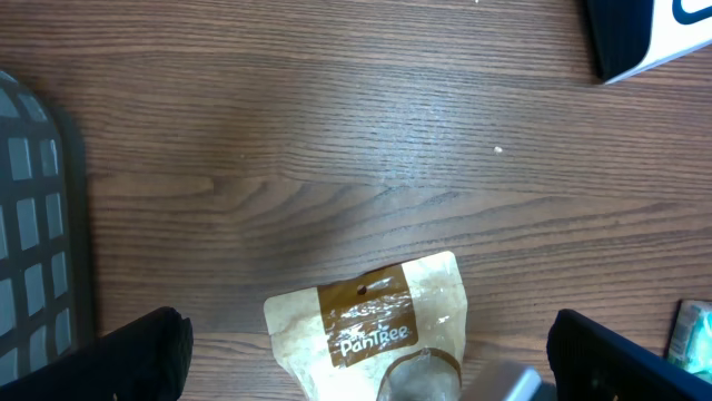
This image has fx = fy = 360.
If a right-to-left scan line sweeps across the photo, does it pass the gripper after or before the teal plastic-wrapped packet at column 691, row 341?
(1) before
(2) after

(2) after

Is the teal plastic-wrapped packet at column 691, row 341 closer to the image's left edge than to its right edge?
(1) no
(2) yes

(1) no

